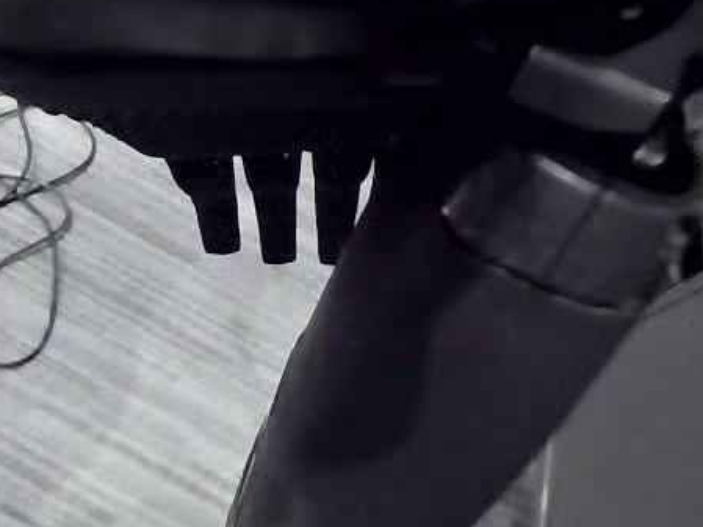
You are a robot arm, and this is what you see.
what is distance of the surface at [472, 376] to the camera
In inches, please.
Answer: Approximately 2.7 in.
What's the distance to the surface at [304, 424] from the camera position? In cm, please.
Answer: Approximately 8.2 cm.
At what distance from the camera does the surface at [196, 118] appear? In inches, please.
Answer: Approximately 2.6 in.
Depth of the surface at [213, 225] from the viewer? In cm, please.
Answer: Approximately 15.0 cm.
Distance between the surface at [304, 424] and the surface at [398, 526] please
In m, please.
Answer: Approximately 0.022 m.
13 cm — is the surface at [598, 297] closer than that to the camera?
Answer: Yes.
